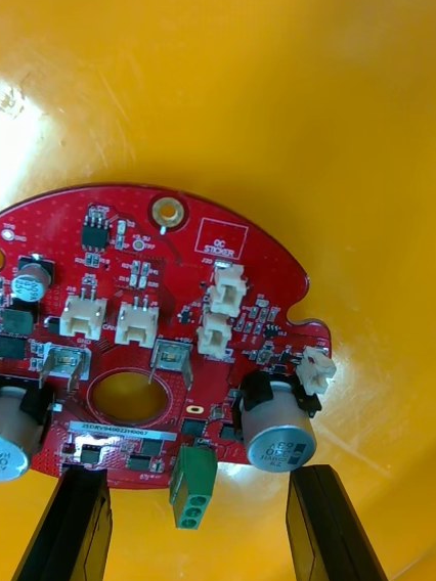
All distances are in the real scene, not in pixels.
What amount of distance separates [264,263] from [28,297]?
48 mm

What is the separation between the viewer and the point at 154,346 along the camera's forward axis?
0.093 meters

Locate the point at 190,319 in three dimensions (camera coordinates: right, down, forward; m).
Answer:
(-0.006, 0.007, 0.090)

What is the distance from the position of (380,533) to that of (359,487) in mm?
25

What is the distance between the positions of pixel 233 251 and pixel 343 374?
0.056m

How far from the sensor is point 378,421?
12.3cm

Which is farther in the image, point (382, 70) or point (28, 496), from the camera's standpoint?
point (28, 496)

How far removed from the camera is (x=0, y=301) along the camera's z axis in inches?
3.28

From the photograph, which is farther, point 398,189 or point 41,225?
point 398,189

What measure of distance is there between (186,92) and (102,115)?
0.018m

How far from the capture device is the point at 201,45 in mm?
81

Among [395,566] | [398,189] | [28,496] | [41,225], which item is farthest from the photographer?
[395,566]

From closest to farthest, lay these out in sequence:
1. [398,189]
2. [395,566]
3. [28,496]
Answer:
[398,189]
[28,496]
[395,566]

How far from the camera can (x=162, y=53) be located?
0.263 ft

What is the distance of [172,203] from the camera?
76 millimetres

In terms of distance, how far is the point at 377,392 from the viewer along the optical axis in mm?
118

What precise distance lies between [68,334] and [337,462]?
0.309 feet

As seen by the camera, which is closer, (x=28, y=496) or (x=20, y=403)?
(x=20, y=403)

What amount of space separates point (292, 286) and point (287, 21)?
54mm

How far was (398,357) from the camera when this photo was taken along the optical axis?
4.52 inches

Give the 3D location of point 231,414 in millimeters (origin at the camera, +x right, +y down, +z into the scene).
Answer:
(4, 33, 106)

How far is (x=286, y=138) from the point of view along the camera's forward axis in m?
0.089

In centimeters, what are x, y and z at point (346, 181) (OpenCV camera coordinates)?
(3.0, -2.5, 9.4)
